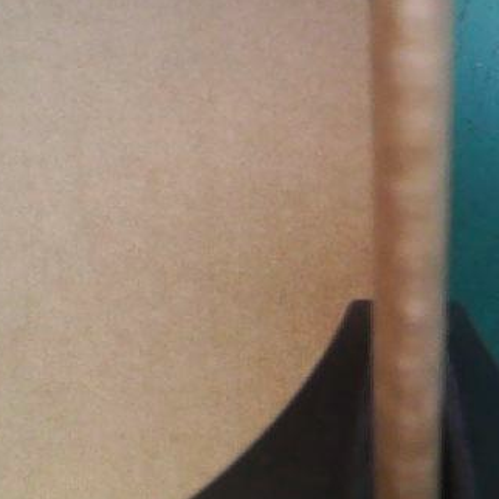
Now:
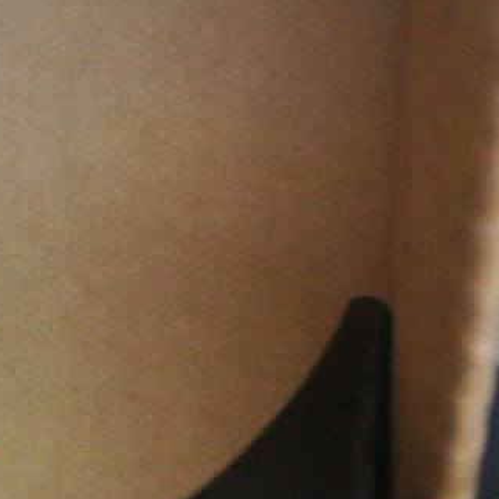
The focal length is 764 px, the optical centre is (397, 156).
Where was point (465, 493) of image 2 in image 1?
on the gripper
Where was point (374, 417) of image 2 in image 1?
on the gripper
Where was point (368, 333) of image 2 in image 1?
on the gripper
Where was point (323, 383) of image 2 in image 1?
on the gripper
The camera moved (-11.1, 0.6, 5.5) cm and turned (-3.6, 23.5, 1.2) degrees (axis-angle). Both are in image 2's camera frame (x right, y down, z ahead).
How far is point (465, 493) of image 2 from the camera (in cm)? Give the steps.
Same point in image 1: it moves with the camera, so can't triangulate
Depth ≈ 7.2 cm
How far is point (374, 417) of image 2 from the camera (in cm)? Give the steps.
Same point in image 1: it moves with the camera, so can't triangulate
Depth ≈ 8.6 cm
